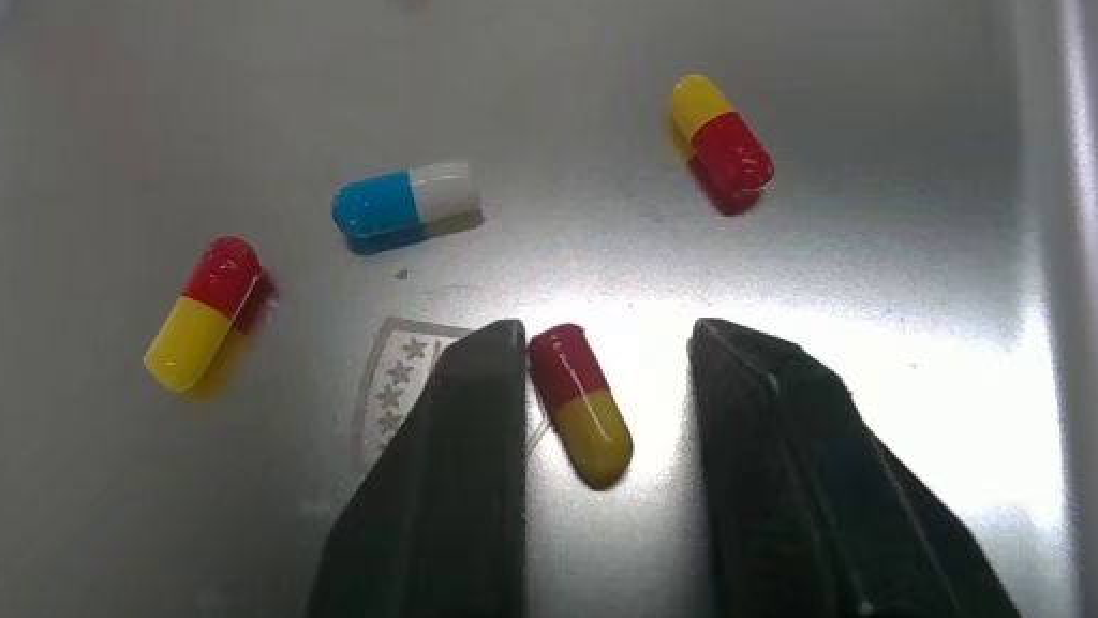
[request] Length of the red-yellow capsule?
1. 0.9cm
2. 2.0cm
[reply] 2
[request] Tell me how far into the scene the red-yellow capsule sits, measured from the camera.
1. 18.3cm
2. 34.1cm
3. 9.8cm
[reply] 3
